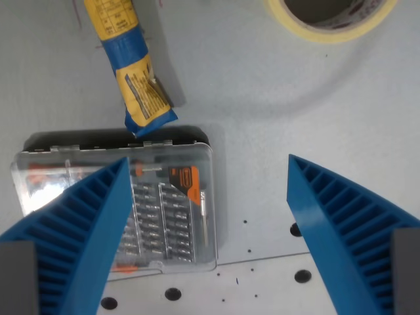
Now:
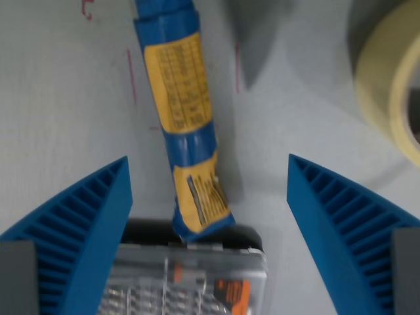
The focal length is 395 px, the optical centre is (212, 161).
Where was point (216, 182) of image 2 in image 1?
[154, 83]
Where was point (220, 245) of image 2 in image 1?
[170, 141]
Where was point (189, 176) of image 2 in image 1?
[126, 75]
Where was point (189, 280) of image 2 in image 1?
[150, 174]
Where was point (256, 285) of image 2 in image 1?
[204, 169]
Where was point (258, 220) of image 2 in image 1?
[201, 120]
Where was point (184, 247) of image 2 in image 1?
[141, 146]
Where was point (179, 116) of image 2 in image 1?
[107, 23]
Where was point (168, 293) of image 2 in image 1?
[135, 189]
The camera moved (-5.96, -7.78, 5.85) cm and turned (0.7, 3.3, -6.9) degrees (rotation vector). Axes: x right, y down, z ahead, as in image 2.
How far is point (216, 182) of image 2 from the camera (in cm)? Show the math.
Same point in image 1: (154, 83)
Lens distortion: small
Without the rotation = (154, 83) rotated by (-0.7, -3.3, 6.9) degrees = (140, 79)
Disparity in y = 79 - 182 = -103 px
Pixels from centre = 79 - 161 = -82 px
Depth = (focal length · move down - pixels from centre · move ahead) / disparity = (395 · (-7.78) - (-82) · 5.85) / (-103) = (-3073.1 - (-479.7)) / (-103) = -2593.4 / (-103) = 25.2 cm
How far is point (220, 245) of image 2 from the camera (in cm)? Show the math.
Same point in image 1: (170, 141)
Lens distortion: small
Without the rotation = (170, 141) rotated by (-0.7, -3.3, 6.9) degrees = (149, 139)
Disparity in y = 139 - 245 = -106 px
Pixels from centre = 139 - 161 = -22 px
Depth = (focal length · move down - pixels from centre · move ahead) / disparity = (395 · (-7.78) - (-22) · 5.85) / (-106) = (-3073.1 - (-128.7)) / (-106) = -2944.4 / (-106) = 27.8 cm
